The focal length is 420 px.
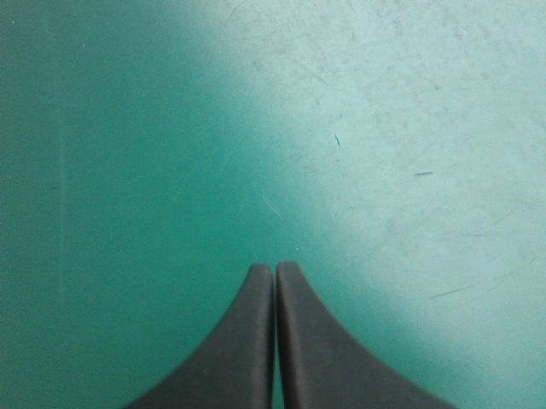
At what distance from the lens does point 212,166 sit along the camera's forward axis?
26.3cm

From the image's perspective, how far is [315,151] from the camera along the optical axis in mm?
249

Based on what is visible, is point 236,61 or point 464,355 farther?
point 236,61

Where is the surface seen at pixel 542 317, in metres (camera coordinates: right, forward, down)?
(0.127, 0.198, 0.063)

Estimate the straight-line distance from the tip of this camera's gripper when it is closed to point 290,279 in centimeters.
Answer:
1.9

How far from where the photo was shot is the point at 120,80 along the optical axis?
299 millimetres

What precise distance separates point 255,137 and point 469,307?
0.487ft

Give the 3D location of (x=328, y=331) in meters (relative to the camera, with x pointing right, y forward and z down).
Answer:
(0.011, 0.081, 0.028)

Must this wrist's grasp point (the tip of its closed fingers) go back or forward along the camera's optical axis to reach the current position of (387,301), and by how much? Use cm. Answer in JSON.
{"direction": "forward", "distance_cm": 9.7}

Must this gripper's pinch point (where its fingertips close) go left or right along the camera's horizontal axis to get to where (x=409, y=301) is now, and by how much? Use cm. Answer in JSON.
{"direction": "right", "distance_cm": 6.9}

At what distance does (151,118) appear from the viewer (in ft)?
0.932

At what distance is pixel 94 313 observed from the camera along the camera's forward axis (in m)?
0.256

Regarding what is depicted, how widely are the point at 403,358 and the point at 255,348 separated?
15.9cm

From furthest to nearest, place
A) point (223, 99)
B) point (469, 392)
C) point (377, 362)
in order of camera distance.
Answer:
point (223, 99), point (469, 392), point (377, 362)

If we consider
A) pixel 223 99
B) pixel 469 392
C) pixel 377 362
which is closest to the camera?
pixel 377 362

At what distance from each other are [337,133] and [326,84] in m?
0.033

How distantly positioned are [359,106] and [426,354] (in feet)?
0.451

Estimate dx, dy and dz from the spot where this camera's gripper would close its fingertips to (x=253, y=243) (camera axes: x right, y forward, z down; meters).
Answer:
(-0.011, 0.123, 0.003)

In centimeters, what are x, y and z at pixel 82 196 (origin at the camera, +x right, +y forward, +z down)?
(-12.4, 28.1, 0.9)

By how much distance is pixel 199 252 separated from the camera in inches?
9.83

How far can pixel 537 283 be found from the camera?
20.3cm

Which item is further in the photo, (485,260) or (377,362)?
(485,260)

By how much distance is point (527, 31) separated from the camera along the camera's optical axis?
0.235m

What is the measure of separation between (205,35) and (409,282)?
0.675ft

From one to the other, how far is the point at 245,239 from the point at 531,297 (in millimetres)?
146

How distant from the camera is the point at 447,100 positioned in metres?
0.237
